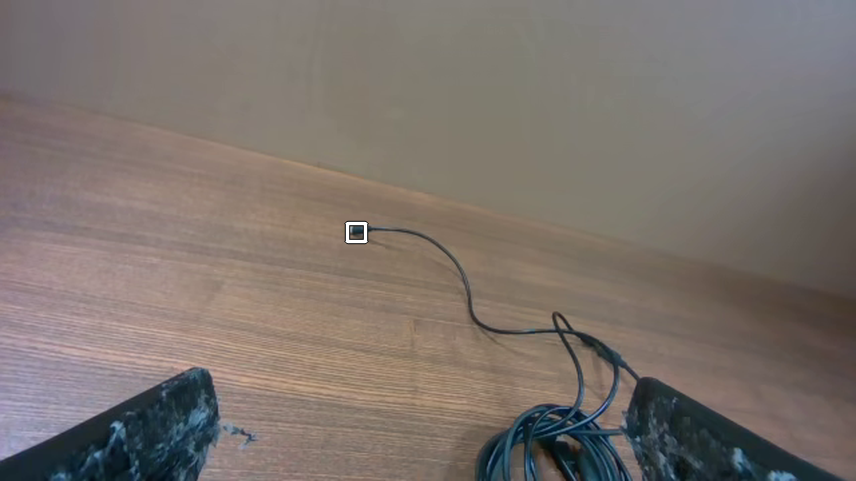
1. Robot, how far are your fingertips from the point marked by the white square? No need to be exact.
Approx. 40 cm.
